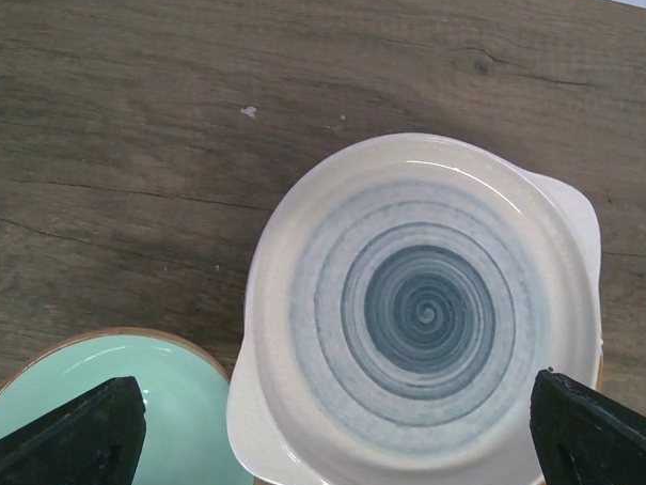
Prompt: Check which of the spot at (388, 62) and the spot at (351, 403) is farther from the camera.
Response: The spot at (388, 62).

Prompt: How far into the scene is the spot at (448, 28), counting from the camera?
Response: Approx. 31.8 centimetres.

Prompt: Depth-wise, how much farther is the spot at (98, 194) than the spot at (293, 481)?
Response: Approx. 8.5 centimetres.

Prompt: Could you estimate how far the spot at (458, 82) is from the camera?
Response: Approx. 30.9 centimetres.

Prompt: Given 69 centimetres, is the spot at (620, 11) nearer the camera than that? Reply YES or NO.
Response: YES.

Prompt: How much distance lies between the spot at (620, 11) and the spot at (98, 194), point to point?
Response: Approx. 43.0 centimetres.

